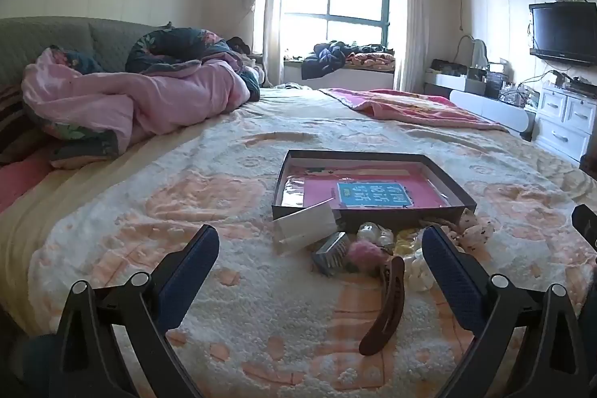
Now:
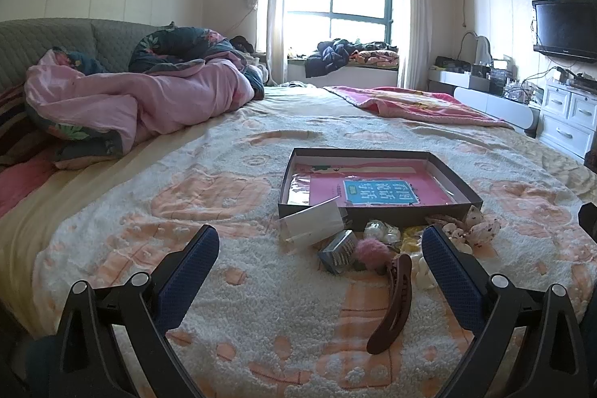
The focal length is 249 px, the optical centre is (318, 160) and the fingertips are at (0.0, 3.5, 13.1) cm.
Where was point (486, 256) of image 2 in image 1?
[479, 258]
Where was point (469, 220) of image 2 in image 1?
[462, 223]
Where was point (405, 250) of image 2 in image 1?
[398, 252]
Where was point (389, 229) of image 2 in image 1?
[383, 232]
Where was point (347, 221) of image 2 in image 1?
[340, 223]
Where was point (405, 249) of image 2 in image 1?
[398, 252]
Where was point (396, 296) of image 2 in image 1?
[388, 298]
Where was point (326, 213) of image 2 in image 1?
[319, 215]
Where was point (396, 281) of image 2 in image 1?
[389, 283]
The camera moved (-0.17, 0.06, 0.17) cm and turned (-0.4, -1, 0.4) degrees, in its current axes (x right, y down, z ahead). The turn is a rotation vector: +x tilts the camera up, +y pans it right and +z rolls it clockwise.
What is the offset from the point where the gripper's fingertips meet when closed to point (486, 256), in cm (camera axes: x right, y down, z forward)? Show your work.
Same point in image 1: (479, 258)
Lens distortion: too large to triangulate
Estimated depth ≈ 23.9 cm
Right of the camera ≈ 20.7 cm
Down from the camera ≈ 11.8 cm
Offset = (right, down, depth) − fingertips = (20.7, 11.8, 23.9) − (0.0, 3.5, 13.1) = (20.7, 8.3, 10.8) cm
Between the fingers? no
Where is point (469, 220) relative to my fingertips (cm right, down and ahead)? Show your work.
Same point in image 1: (462, 223)
Lens distortion: too large to triangulate
Estimated depth ≈ 27.4 cm
Right of the camera ≈ 19.7 cm
Down from the camera ≈ 7.8 cm
Offset = (right, down, depth) − fingertips = (19.7, 7.8, 27.4) − (0.0, 3.5, 13.1) = (19.7, 4.3, 14.3) cm
Between the fingers? no
